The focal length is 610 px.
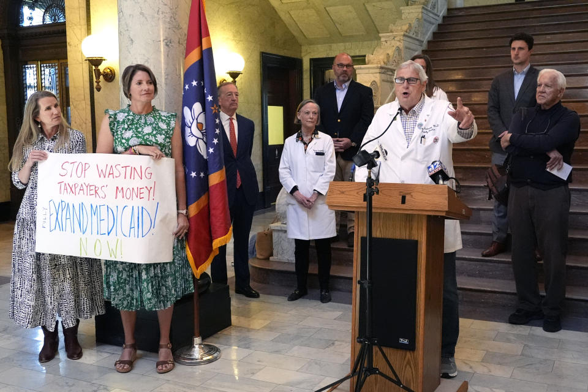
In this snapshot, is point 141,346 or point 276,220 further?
point 276,220

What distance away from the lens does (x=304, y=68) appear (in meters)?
11.0

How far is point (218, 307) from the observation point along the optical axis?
4.34 m

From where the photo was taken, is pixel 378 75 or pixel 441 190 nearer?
pixel 441 190

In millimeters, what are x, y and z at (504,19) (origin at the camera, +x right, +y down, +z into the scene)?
(3107, -2601, 8953)

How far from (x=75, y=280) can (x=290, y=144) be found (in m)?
2.12

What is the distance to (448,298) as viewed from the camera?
134 inches

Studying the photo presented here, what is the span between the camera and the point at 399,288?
286 cm

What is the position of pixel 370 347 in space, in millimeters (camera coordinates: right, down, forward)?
(341, 678, 2711)

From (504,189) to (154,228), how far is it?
101 inches

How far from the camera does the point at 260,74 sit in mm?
10094

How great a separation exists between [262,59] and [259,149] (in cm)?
149

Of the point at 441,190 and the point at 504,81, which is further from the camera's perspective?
the point at 504,81

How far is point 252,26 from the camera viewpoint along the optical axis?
9.77 metres

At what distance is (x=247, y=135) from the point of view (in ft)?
16.6

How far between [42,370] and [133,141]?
4.98 ft

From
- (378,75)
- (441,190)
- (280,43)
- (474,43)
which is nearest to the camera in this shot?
(441,190)

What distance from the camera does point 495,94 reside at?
5.20 m

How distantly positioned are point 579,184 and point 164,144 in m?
4.06

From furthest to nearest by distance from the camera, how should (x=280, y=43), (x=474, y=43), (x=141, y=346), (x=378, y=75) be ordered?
(x=280, y=43) → (x=474, y=43) → (x=378, y=75) → (x=141, y=346)

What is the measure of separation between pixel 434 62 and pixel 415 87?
5.76 m

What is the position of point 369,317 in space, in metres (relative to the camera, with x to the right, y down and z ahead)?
(0.32, 0.52, 2.60)

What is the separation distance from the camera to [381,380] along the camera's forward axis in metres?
2.89
